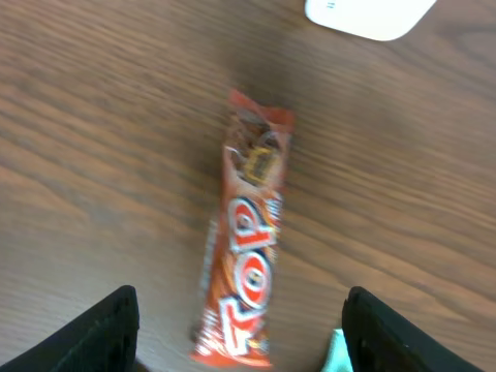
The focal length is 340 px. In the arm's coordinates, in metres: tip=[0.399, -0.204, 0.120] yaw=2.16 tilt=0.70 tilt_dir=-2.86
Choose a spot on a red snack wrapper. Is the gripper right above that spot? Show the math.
Red snack wrapper: at (242, 242)
Spot straight below the gripper: (187, 276)
Error right in the picture ≈ 0.027 m
Error up in the picture ≈ 0.021 m
Picture right, in the arm's axes = (cos(yaw), sin(yaw)) = (cos(2.16), sin(2.16)) = (-0.556, 0.831)
Picture up, in the arm's axes = (-sin(yaw), cos(yaw)) = (-0.831, -0.556)
Move = error right · picture right + error up · picture up = 0.027 · (-0.556, 0.831) + 0.021 · (-0.831, -0.556) = (-0.032, 0.011) m
Goal = tip + move = (0.399, -0.204) + (-0.032, 0.011) = (0.367, -0.193) m
Length of the move = √((-0.032)² + 0.011²) = 0.034 m
Lined up (within 0.02 m)? 0.034 ≥ 0.02, so no
